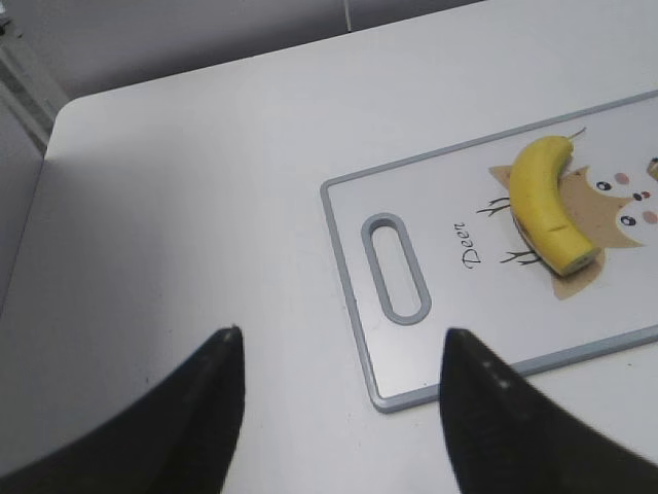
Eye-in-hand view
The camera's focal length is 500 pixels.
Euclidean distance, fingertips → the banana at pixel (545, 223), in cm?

32.3 cm

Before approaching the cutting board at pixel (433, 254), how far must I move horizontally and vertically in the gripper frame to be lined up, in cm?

8.2 cm right, then 9.6 cm down

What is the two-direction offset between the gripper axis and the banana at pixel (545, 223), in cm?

16.3 cm right, then 6.0 cm down

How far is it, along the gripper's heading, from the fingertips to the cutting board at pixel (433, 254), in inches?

11.6 in

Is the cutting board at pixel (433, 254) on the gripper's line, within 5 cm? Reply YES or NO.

NO

